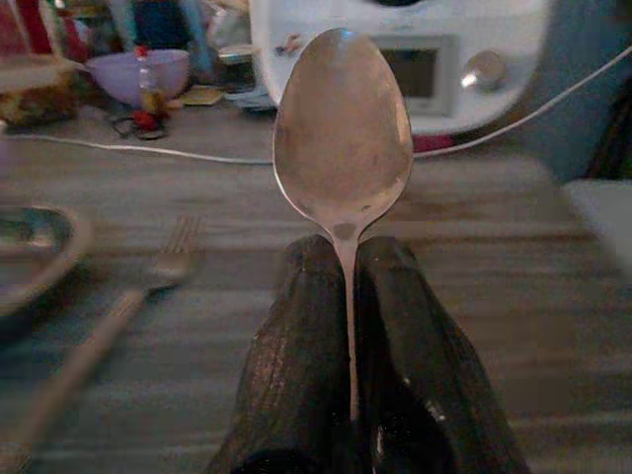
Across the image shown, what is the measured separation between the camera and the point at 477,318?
194 millimetres

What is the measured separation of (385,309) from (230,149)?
390 mm

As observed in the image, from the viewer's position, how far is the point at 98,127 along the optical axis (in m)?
0.507

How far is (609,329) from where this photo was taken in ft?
0.609

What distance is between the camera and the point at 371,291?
2.92 inches

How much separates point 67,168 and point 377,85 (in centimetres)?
39.7

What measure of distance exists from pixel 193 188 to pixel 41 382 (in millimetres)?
205

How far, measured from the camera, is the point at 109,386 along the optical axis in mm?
168

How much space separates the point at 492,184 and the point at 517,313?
6.29 inches

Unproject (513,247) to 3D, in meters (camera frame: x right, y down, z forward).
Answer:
(0.122, 0.010, 0.246)

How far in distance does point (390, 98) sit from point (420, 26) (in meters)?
0.306

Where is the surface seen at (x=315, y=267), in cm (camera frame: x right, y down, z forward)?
(0.0, 0.7, 7.9)

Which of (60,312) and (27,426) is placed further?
(60,312)

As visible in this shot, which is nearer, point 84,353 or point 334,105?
point 334,105

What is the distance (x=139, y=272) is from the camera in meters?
0.240

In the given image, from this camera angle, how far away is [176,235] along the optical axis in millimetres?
276

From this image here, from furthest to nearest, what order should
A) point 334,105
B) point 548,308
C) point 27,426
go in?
point 548,308, point 27,426, point 334,105

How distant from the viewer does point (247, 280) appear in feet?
0.739

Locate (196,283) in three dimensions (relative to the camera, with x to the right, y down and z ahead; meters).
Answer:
(-0.068, 0.030, 0.226)

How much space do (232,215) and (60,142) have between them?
314mm

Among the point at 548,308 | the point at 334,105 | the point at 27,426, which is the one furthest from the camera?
the point at 548,308

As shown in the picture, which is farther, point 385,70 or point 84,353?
point 84,353

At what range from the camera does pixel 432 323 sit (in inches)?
2.57
